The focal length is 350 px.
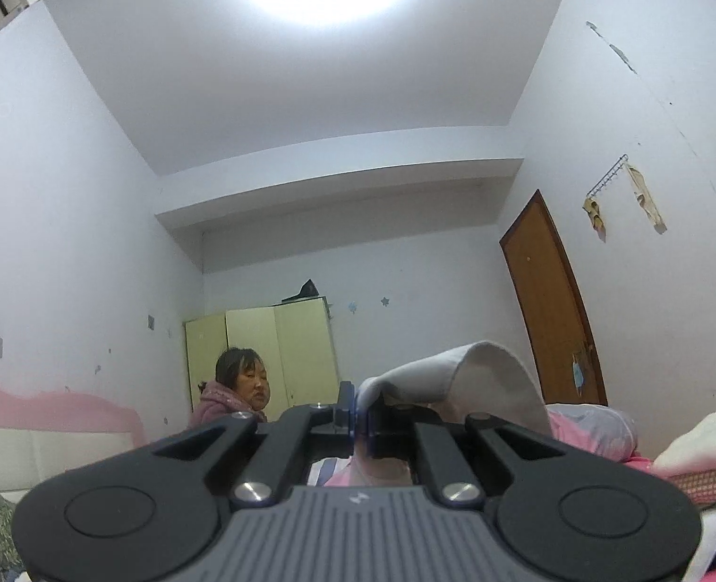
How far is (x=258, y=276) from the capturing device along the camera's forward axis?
2.861 m

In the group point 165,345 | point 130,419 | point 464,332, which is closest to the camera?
point 130,419

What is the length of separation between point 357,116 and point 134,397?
7.087ft

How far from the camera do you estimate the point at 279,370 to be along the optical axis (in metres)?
2.236

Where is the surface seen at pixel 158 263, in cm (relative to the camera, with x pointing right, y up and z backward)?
(-134.2, 20.0, -210.9)

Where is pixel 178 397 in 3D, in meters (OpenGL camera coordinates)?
(-1.165, -0.677, -2.001)

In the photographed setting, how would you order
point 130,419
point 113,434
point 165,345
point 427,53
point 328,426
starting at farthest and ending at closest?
1. point 165,345
2. point 427,53
3. point 130,419
4. point 113,434
5. point 328,426

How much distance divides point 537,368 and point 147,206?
10.306 ft

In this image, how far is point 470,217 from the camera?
300.5cm

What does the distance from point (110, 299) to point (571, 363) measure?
282.2 cm

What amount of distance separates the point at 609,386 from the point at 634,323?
46.7 cm

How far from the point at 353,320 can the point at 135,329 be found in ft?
5.264

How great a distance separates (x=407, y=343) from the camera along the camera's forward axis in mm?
2667

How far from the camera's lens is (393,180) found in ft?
7.849

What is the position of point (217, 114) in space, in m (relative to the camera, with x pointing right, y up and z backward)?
(-0.861, 1.105, -1.871)

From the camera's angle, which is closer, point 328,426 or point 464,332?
point 328,426

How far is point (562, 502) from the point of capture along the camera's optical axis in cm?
5.0

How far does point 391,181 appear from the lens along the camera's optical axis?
2.402 meters

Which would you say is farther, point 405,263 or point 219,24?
point 405,263

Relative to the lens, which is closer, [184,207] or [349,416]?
[349,416]

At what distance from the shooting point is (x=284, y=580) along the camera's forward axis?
1.47 inches

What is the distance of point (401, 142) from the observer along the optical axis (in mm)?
2286

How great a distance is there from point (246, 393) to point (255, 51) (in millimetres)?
1677
